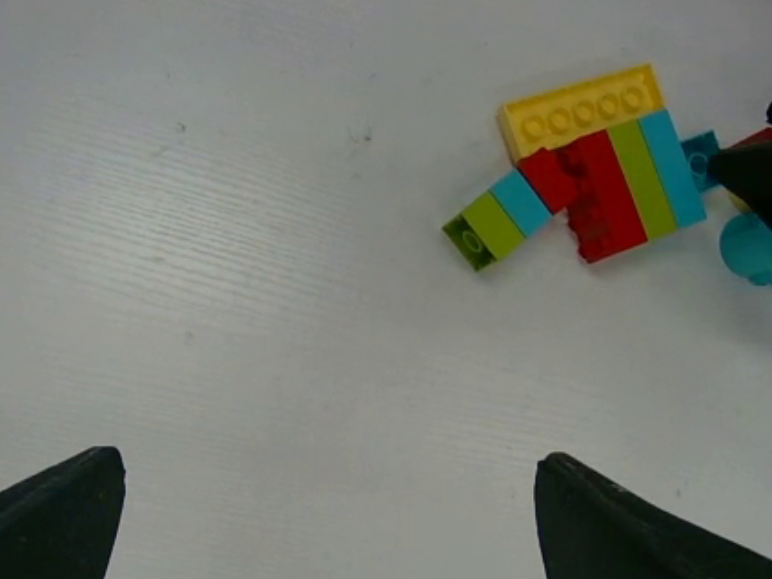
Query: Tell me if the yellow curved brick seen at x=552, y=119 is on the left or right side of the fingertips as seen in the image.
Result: Right
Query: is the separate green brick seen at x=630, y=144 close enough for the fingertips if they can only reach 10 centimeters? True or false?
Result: False
